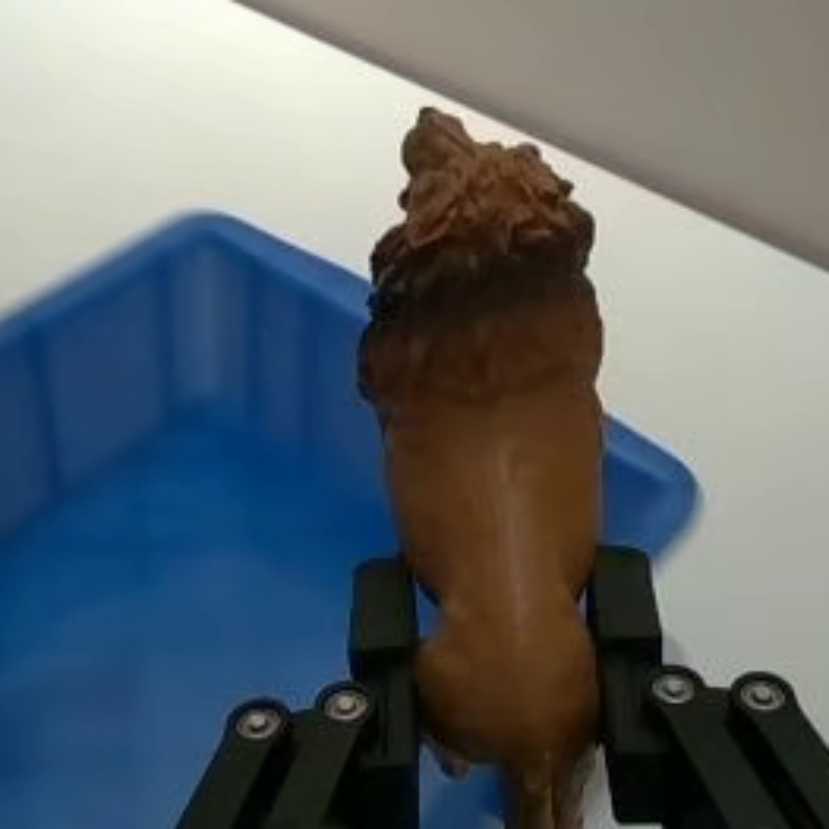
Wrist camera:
In terms of distance to the camera, which is greater: the lion or the box?
the box
Teleop here, how wide is the lion so I can set the jaws? Roughly is fine. Don't use digits.
three centimetres
Tell me the actual length of the lion. Roughly is fine. Don't use digits.
eight centimetres
